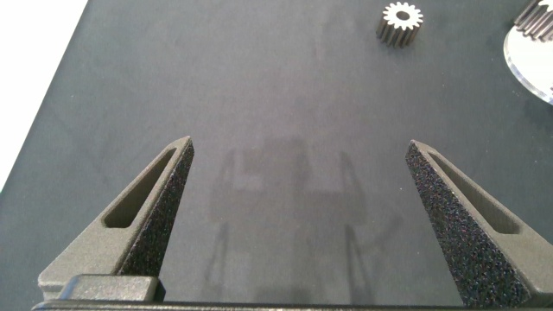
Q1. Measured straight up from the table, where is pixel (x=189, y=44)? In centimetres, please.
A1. 0.0cm

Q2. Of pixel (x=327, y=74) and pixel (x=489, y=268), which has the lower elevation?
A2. pixel (x=327, y=74)

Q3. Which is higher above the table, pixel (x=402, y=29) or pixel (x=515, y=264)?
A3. pixel (x=515, y=264)

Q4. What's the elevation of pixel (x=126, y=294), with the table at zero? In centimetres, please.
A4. 17.4cm

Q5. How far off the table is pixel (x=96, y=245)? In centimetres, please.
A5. 16.6cm

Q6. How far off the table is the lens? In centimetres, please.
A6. 24.0cm

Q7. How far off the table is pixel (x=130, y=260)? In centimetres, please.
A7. 16.5cm

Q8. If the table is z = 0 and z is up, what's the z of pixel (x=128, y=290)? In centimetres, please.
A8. 17.3cm

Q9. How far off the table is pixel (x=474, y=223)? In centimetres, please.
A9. 15.7cm

